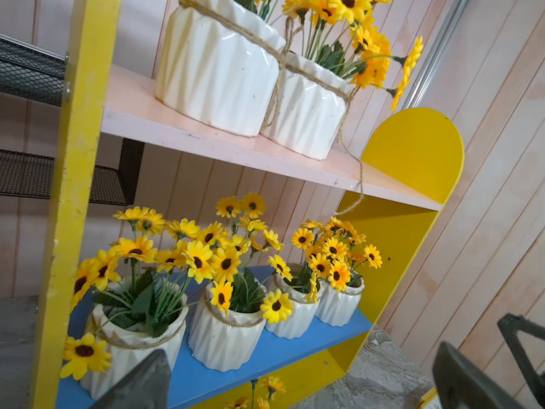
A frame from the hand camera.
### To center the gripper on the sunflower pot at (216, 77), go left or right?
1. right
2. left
2.

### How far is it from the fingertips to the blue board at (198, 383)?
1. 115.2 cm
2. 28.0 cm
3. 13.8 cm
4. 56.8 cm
2.

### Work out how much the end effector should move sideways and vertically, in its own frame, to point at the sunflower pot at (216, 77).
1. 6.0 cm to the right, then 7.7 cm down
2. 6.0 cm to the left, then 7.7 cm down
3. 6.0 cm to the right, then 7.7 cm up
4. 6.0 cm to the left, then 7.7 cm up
4.

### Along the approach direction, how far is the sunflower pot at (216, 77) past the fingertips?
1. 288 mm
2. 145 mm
2.

